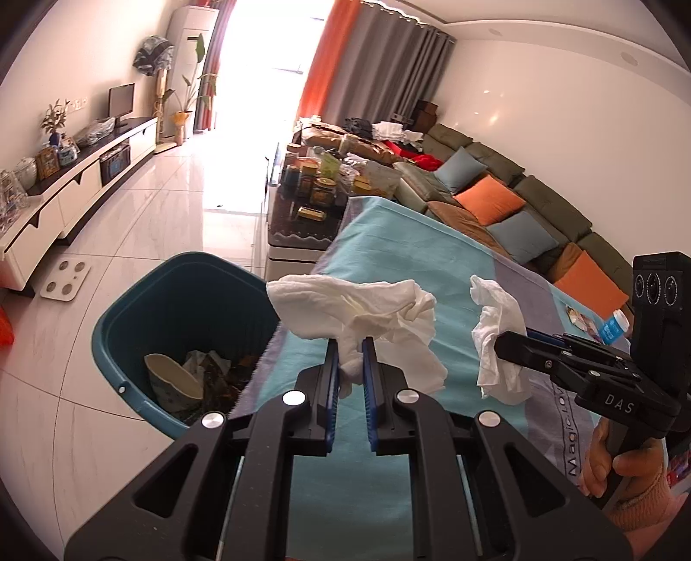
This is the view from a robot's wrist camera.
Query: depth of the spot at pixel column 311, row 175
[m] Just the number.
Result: 0.947
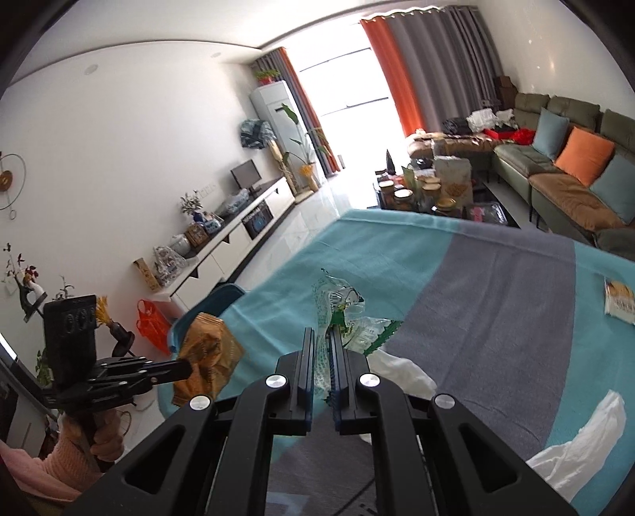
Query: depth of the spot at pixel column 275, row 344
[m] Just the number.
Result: 0.239
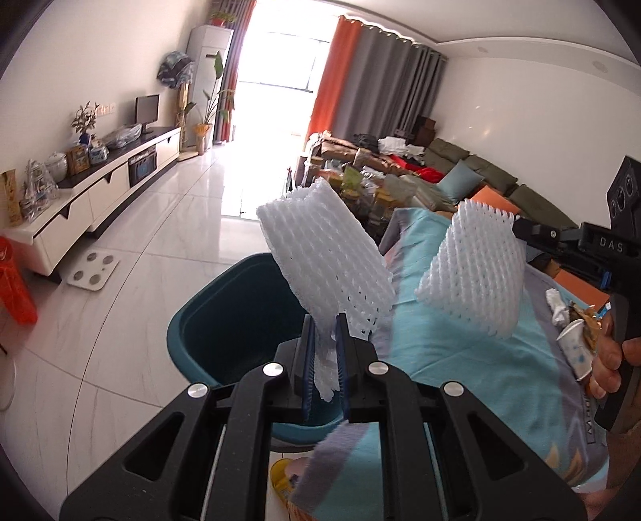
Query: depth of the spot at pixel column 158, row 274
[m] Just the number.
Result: 0.948
